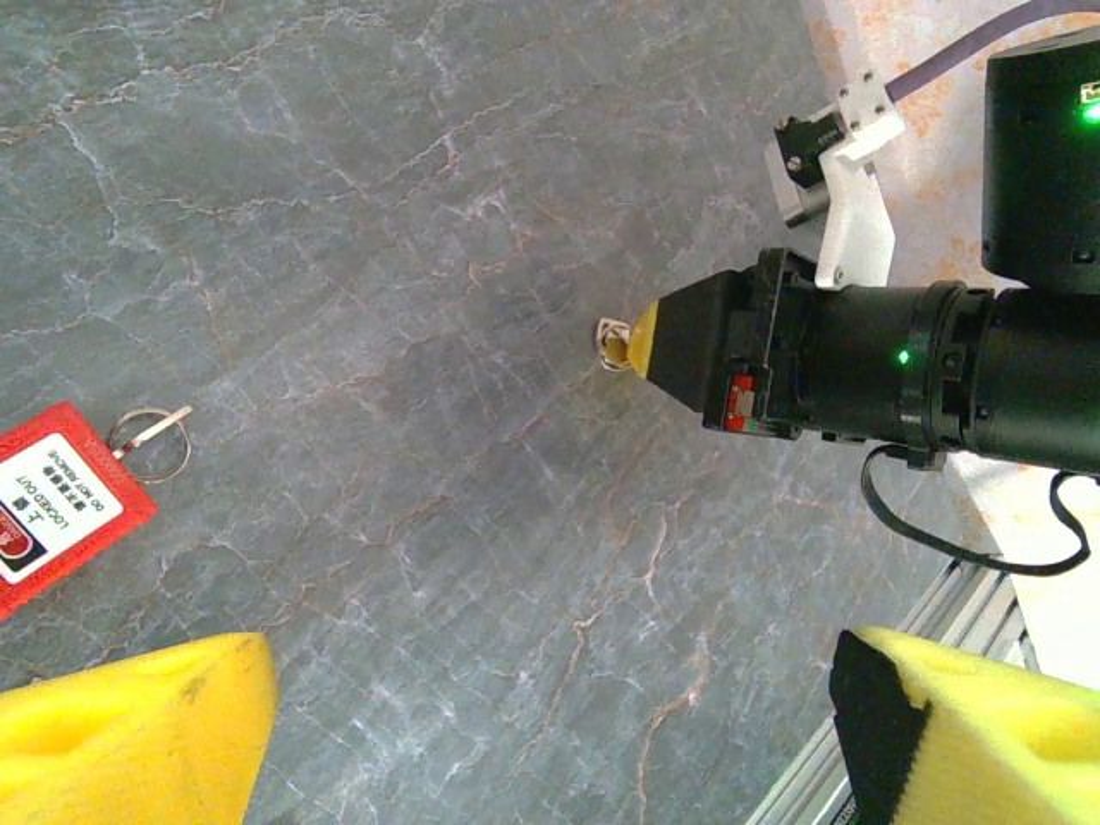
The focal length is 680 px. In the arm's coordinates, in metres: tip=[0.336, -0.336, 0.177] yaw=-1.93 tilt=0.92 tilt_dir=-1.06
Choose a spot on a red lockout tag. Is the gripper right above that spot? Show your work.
Red lockout tag: pixel (52, 499)
Going straight down, the gripper lands at: (236, 603)
Error right in the image ≈ -0.053 m
Error up in the image ≈ 0.030 m
Image right, in the arm's axes = (cos(yaw), sin(yaw)) = (cos(-1.93), sin(-1.93)) = (-0.352, -0.936)
Image up, in the arm's axes = (-sin(yaw), cos(yaw)) = (0.936, -0.352)
Move = error right · image right + error up · image up = -0.053 · (-0.352, -0.936) + 0.030 · (0.936, -0.352) = (0.047, 0.039) m
Target = tip + move = (0.336, -0.336) + (0.047, 0.039) = (0.383, -0.297) m
Length of the move = √(0.047² + 0.039²) = 0.061 m
Lined up (within 0.02 m)? 0.061 ≥ 0.02, so no
